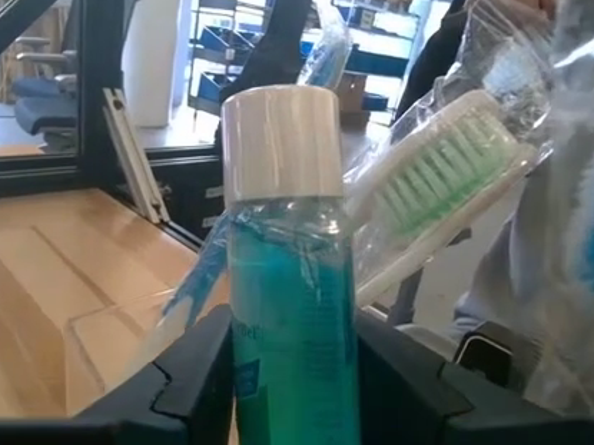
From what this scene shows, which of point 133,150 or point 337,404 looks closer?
point 337,404

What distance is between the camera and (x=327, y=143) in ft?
0.290

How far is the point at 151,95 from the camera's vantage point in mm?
3909

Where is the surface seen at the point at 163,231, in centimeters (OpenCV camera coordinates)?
(-12.5, 0.8, 42.4)

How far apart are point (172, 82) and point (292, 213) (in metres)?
4.269

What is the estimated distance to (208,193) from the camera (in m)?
0.602

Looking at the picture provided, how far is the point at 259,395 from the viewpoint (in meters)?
0.081

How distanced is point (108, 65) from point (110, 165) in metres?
0.102

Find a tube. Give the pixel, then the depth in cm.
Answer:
(288, 302), 8.1 cm

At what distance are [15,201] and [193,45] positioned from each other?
12.731ft

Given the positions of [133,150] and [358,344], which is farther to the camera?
[133,150]

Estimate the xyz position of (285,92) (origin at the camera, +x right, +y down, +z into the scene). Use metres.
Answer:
(-0.002, -0.024, 0.086)

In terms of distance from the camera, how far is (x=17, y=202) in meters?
0.413

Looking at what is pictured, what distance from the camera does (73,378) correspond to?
0.744ft

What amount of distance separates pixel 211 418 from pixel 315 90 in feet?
0.197

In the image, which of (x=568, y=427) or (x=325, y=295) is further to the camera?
(x=325, y=295)

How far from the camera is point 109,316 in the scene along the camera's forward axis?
10.95 inches

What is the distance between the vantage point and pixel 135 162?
0.449m
